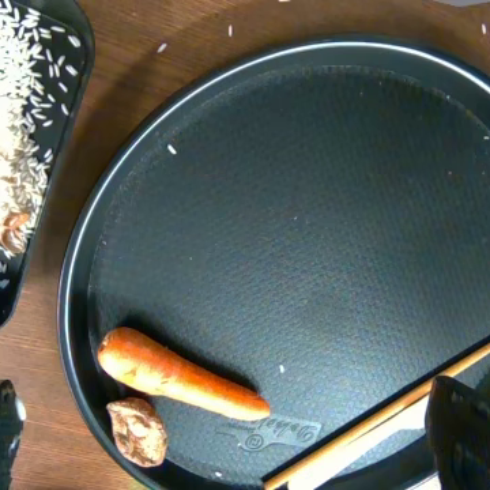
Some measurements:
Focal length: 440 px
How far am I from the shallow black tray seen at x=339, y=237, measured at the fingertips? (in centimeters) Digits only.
22.7
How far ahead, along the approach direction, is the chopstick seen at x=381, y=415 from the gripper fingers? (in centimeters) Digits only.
18.9
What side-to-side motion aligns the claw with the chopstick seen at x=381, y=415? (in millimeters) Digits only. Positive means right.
125
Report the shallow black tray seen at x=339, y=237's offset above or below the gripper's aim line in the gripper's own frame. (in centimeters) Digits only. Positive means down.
5.6
